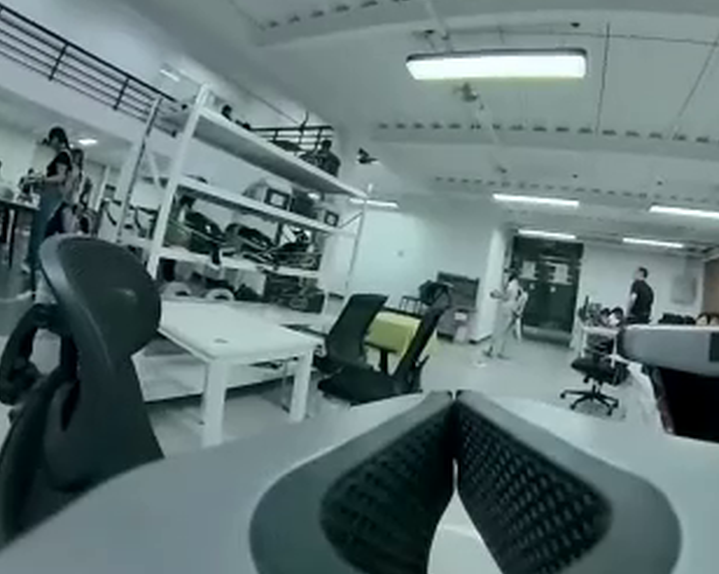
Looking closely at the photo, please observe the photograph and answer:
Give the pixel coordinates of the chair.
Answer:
[73,400]

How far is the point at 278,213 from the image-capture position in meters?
2.700

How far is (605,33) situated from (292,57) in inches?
108.14

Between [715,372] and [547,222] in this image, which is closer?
[715,372]

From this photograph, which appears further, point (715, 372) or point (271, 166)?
point (271, 166)

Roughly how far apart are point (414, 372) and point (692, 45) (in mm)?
2828

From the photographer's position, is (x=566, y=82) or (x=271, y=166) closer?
(x=566, y=82)

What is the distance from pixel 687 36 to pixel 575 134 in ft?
5.784

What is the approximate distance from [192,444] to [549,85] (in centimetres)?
359.6

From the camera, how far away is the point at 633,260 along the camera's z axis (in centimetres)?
436.7

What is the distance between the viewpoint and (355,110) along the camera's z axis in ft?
12.645

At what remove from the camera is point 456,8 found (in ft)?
5.394

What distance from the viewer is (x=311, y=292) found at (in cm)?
351.4

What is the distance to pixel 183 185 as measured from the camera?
2.069 meters

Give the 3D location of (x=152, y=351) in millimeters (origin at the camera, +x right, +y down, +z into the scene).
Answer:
(-1609, 530, 2736)

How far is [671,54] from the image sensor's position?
1407 mm

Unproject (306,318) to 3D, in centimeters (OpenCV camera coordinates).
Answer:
(-48.5, 29.4, 337.6)

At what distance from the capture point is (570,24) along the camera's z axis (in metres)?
1.553
